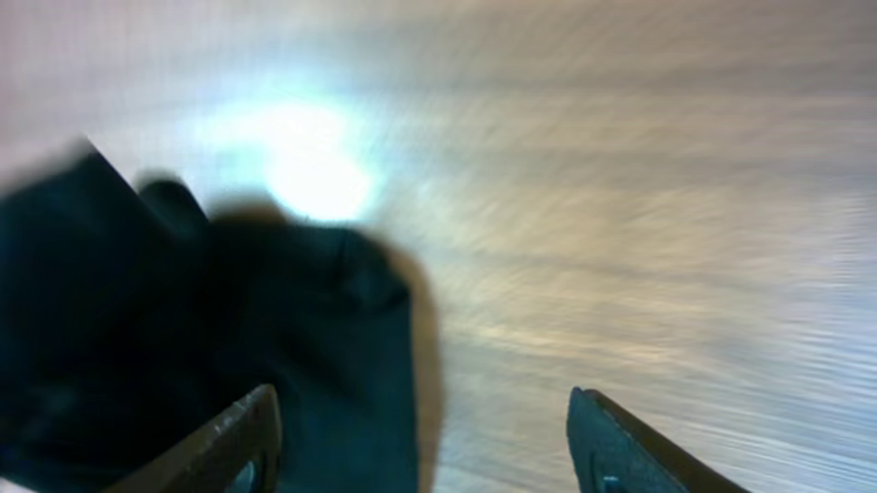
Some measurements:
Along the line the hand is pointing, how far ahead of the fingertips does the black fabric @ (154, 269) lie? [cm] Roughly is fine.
16 centimeters
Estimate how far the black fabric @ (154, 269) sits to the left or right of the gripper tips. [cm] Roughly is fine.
Left by 17 centimeters
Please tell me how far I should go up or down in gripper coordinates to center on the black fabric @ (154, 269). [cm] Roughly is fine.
Down by 5 centimeters
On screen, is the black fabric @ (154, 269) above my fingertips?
Yes
